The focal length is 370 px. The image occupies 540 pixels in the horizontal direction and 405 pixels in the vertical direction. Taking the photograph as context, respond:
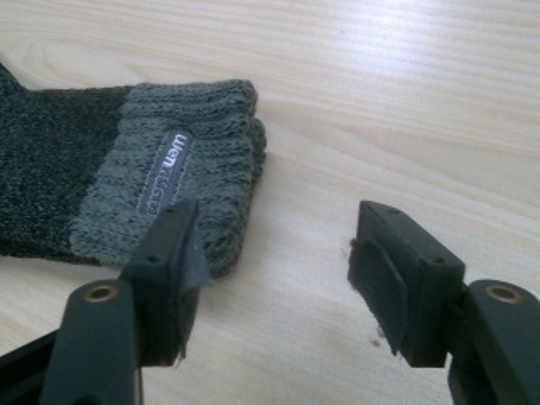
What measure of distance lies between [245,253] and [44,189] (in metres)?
0.09

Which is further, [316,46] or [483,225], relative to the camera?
[316,46]

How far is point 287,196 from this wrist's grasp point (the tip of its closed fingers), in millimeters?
60

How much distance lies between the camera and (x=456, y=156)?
0.567ft

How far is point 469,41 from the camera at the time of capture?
0.20 meters

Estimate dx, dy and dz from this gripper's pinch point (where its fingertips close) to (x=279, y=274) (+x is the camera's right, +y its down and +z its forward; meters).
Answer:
(0.003, 0.024, 0.044)

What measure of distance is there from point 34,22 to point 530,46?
0.996 ft

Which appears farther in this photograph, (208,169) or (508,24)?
(508,24)

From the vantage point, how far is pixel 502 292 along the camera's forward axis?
2.75 inches

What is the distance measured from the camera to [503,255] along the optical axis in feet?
0.49

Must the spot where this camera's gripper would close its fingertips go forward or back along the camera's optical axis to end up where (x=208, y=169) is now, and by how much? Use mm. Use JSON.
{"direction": "forward", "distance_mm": 37}

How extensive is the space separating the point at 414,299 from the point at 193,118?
117 millimetres

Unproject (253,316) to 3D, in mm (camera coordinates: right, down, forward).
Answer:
(-7, 46, 150)

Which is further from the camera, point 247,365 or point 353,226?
point 353,226

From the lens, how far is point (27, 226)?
14.2 centimetres

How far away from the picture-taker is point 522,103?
17.8cm

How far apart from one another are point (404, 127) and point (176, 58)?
0.14 metres

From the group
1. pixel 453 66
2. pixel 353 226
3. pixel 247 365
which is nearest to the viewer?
pixel 247 365

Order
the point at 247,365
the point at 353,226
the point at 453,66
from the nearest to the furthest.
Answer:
1. the point at 247,365
2. the point at 353,226
3. the point at 453,66

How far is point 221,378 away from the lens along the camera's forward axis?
0.14 m

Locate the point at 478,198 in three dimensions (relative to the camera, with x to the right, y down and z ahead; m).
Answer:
(0.089, -0.002, 0.163)

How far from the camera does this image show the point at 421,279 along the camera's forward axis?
7.2 centimetres

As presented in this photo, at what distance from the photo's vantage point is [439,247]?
7.7cm

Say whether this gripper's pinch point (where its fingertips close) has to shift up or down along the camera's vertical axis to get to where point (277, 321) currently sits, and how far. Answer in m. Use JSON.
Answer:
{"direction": "down", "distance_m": 0.041}

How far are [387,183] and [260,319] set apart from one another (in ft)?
0.27

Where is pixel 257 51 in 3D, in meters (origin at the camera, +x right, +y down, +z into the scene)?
(-0.008, -0.088, 0.213)

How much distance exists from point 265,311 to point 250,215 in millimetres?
44
